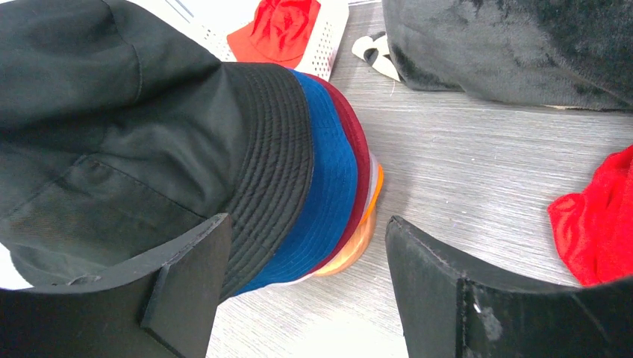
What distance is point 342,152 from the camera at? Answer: about 11.3 inches
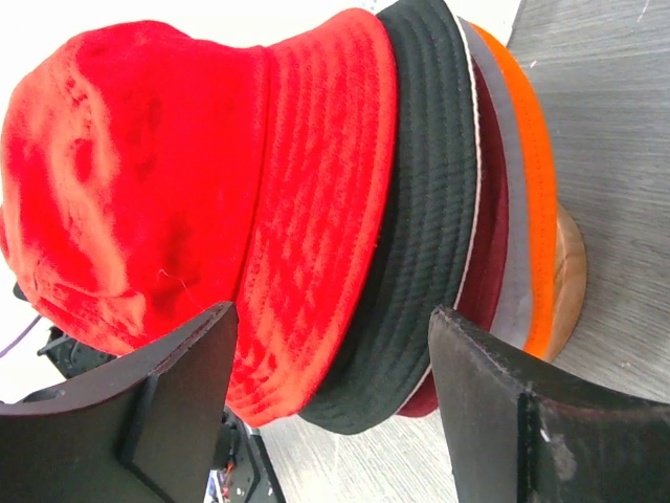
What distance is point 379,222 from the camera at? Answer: about 6.9 inches
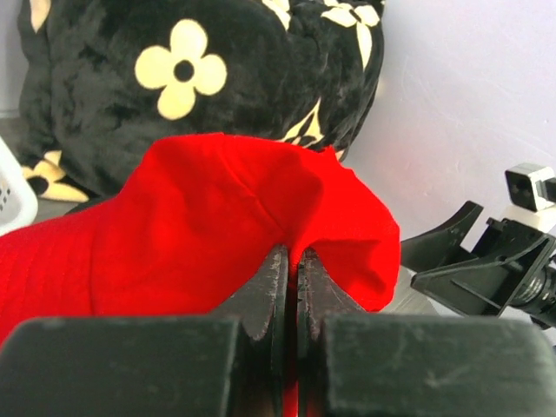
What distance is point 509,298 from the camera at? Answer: about 12.6 inches
